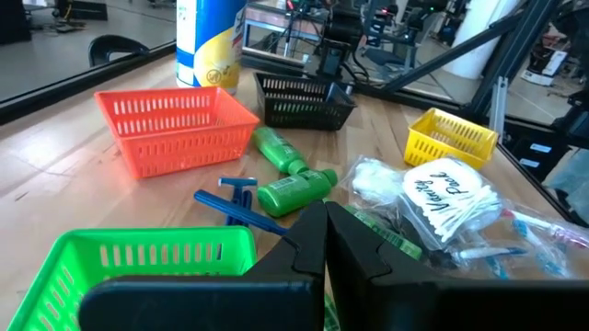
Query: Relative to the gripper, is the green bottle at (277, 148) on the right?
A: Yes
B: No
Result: B
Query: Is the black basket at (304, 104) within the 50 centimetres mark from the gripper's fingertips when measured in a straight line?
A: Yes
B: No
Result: A
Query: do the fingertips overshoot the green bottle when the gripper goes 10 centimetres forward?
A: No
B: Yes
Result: A
